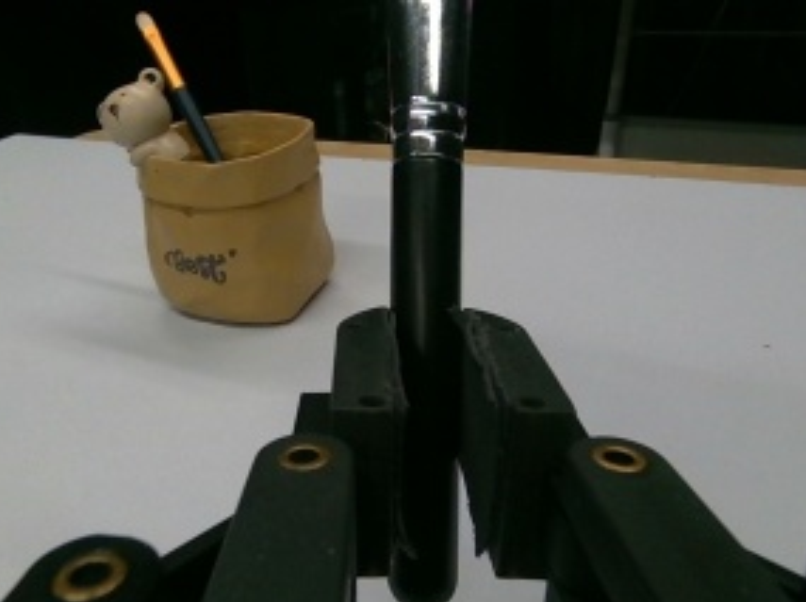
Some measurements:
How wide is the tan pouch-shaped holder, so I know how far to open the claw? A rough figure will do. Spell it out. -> eight centimetres
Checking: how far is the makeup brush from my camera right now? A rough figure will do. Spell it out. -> nine centimetres
